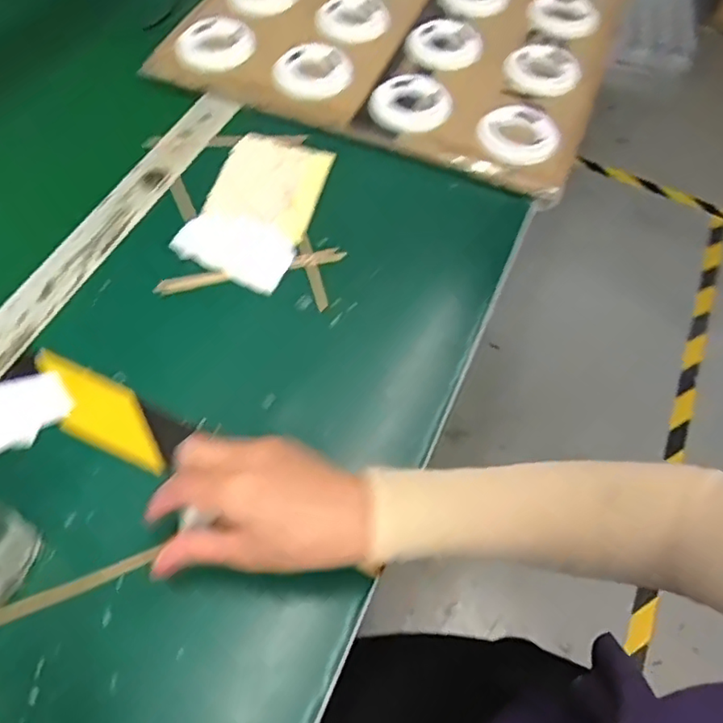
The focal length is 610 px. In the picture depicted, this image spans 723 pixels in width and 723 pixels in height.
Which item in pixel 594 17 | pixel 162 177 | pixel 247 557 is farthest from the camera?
pixel 594 17

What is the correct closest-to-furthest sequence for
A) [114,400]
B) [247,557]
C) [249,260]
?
1. [247,557]
2. [114,400]
3. [249,260]

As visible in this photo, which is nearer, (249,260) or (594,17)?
(249,260)

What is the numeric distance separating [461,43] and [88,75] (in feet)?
1.903

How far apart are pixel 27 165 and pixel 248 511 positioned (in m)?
0.868

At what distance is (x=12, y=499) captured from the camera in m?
0.406

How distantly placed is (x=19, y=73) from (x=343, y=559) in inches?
36.38

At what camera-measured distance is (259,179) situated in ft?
1.880

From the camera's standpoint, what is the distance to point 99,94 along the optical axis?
3.061 feet

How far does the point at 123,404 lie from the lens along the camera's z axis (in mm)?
434

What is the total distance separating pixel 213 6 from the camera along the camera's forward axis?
70.8 cm

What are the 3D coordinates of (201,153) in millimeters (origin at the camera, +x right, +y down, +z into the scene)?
(-152, -197, 581)

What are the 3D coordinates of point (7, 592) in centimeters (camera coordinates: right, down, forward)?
(-21.3, 13.9, 37.0)

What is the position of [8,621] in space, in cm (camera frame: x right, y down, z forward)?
(-21.0, 15.5, 36.5)

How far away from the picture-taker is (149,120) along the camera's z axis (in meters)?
0.947

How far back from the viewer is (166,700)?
1.184 ft

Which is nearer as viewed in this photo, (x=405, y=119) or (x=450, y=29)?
(x=405, y=119)

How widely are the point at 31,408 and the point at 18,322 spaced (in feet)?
0.268

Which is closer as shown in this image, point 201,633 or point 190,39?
point 201,633

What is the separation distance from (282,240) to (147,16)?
578 mm

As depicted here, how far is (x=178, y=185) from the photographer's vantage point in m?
0.550

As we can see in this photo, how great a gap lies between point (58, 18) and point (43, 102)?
12.1 cm

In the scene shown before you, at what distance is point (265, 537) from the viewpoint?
0.332m
